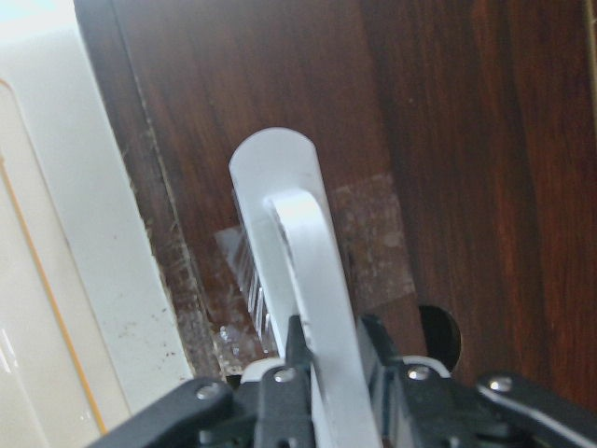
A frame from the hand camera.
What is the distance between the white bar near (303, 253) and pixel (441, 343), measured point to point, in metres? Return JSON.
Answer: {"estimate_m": 0.091}
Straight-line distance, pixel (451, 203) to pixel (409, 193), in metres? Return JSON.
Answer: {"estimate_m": 0.019}
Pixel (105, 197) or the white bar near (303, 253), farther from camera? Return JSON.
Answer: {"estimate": "pixel (105, 197)"}
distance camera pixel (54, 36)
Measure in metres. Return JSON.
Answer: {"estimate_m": 0.153}
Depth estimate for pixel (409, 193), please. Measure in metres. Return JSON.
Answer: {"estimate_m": 0.176}
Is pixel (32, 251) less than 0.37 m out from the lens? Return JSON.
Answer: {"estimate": true}
